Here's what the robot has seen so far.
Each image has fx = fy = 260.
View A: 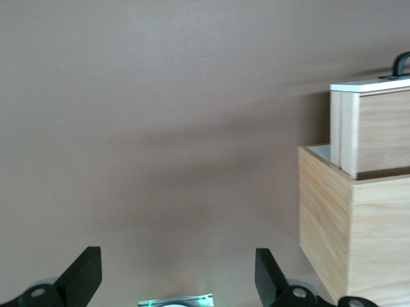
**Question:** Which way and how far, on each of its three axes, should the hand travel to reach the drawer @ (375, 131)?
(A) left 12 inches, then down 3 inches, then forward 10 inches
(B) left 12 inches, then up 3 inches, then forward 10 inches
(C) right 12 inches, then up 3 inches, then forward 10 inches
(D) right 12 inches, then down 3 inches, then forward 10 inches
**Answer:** (C)

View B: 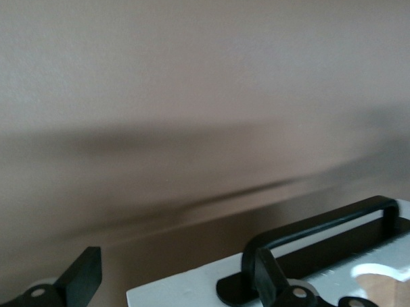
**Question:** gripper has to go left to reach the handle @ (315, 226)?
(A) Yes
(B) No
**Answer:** (B)

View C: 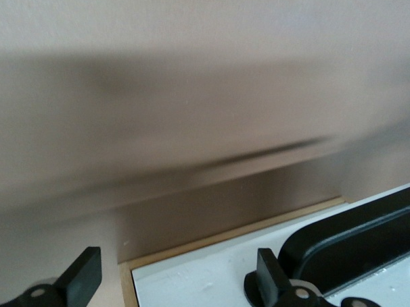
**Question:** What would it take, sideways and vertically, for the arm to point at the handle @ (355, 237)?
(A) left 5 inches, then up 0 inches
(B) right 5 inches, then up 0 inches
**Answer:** (B)

